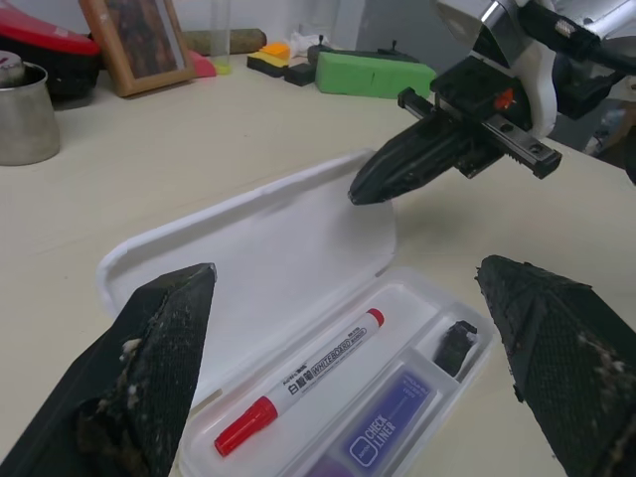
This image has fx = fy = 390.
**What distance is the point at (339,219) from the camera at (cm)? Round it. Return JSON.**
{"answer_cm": 25}

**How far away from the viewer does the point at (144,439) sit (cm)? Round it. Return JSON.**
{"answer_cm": 6}

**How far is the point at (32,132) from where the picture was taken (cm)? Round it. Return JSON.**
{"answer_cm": 35}

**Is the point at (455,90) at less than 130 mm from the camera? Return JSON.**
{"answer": false}

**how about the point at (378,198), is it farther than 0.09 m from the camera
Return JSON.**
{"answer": true}

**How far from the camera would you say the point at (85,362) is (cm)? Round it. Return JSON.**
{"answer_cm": 6}

